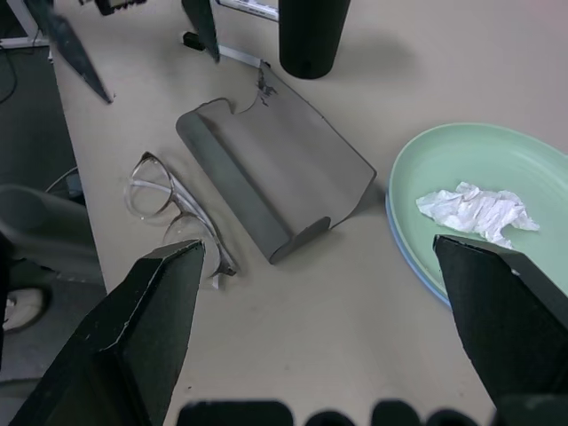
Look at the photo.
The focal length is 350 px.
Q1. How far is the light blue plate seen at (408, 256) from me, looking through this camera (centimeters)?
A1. 25.0 centimeters

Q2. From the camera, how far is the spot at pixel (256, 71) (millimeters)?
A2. 370 millimeters

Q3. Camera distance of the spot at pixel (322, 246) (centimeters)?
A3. 27.4 centimeters

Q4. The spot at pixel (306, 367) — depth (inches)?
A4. 9.2 inches

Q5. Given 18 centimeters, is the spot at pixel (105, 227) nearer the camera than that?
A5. No

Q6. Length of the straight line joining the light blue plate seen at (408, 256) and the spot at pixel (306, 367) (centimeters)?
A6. 10.5 centimeters

